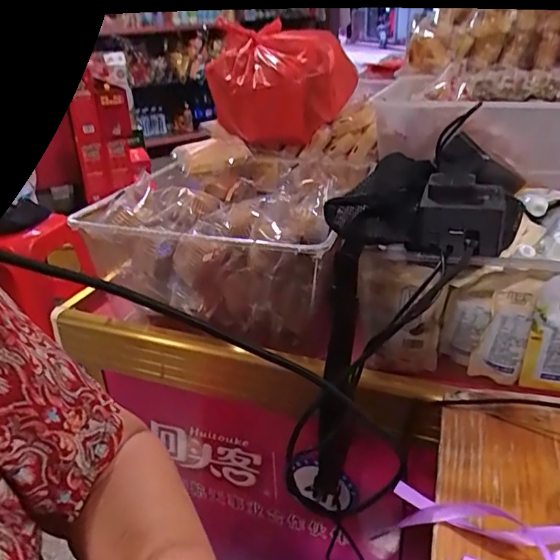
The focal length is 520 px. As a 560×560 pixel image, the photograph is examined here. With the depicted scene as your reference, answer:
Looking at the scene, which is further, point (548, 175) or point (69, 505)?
point (548, 175)

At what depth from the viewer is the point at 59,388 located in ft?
0.944

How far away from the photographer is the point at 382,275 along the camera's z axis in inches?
19.33

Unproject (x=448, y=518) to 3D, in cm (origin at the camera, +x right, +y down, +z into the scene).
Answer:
(10.8, 15.2, 33.2)

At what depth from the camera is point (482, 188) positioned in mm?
492

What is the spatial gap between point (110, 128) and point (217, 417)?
188.0cm

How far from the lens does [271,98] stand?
2.479 ft

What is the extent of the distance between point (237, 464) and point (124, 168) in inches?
75.79

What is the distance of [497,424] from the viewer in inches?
15.95

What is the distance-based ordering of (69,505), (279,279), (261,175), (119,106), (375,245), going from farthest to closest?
(119,106) > (261,175) > (279,279) > (375,245) > (69,505)

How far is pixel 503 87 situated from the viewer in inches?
31.20

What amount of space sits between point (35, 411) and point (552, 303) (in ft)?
1.367

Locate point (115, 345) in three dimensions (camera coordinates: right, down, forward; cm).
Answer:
(-19.2, 7.6, 60.8)

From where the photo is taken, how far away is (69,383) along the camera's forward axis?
0.298 m

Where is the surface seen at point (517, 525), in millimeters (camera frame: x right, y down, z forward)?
(143, 147, 312)

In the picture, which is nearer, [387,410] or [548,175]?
[387,410]

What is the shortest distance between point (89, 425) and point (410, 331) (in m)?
0.317

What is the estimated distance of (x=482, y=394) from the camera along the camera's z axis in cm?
43.1

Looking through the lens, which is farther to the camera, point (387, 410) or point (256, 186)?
point (256, 186)

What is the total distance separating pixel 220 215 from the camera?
24.76 inches

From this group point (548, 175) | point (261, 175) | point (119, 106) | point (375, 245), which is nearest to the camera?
point (375, 245)

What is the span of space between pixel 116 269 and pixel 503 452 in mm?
456

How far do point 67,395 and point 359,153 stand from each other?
0.621 metres
